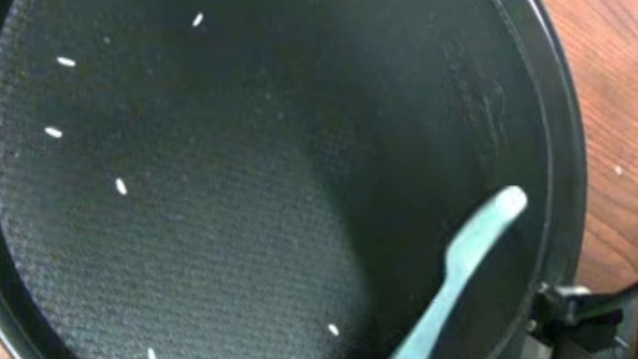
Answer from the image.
Checking: how far is the surface at [18, 358] from the surface at [483, 179]? In mm, please. Number only.
267
Checking: how far is the surface at [422, 11] from my camera right now? In mm, please. Number only.
367
Find the distance between the surface at [103, 264] and the camera. In mm, please. Number only.
277
Compare the surface at [18, 358] with the surface at [483, 179]: which one is closer to the camera?
surface at [18, 358]
